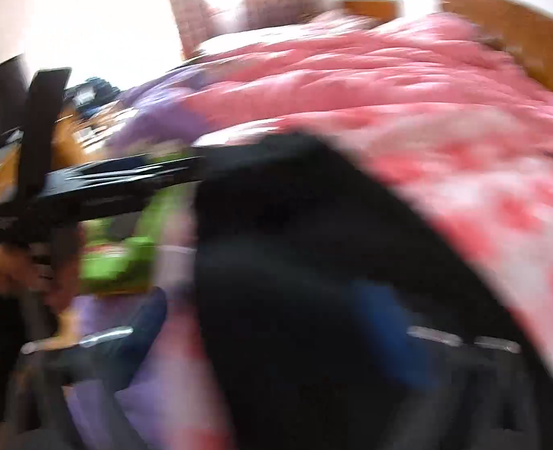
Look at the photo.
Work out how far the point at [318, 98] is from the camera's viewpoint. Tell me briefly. It's 441 mm away.
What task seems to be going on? Handling dark fabric, maybe clothing
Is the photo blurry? Yes, it's blurry
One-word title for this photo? Bedroom
